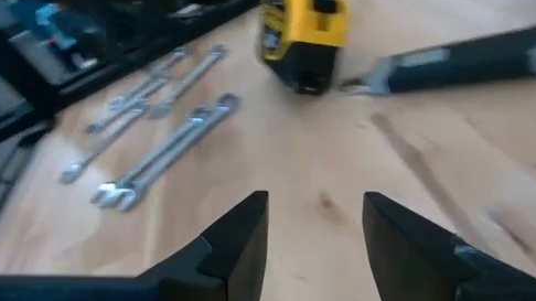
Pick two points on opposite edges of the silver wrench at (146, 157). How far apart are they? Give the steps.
Real span ≈ 12.6 cm
Edge pixels: (97, 203), (203, 106)
Span in pixels = √((203 - 97)² + (203 - 106)²) = 144 px
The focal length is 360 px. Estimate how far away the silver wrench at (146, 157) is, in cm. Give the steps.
Depth = focal length · real span / span in pixels = 360 · 12.6 / 144 = 31.5 cm
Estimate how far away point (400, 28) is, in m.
0.314
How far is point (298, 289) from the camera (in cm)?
17.8
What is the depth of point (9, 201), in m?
0.380
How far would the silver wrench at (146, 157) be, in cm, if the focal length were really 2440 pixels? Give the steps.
Depth = focal length · real span / span in pixels = 2440 · 12.6 / 144 = 213.5 cm
